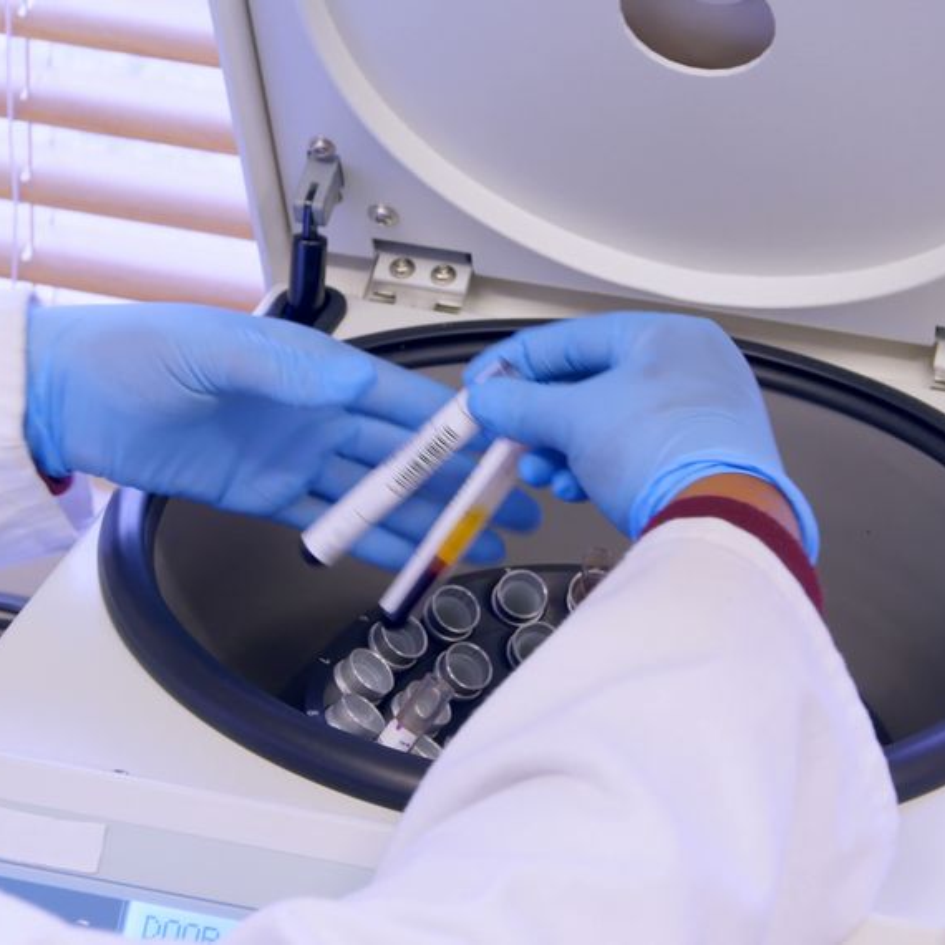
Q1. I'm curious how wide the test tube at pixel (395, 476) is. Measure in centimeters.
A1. 1.7 cm

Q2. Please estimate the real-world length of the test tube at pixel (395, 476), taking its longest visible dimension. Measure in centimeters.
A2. 10.6 cm

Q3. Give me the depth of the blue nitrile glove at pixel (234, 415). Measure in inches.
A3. 40.0 in

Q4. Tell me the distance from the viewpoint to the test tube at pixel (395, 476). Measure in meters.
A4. 0.974 m

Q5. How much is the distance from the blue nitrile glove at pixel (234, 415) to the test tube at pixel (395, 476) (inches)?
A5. 3.3 in

